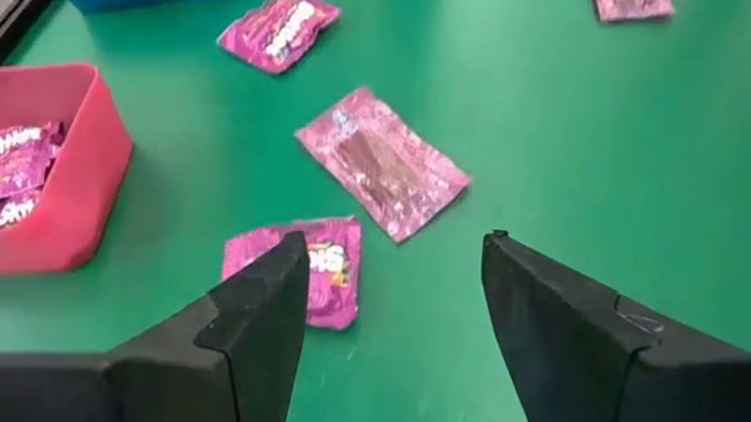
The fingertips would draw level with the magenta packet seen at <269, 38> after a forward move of 31 centimeters.
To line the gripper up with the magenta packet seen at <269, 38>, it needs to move 8 centimeters left.
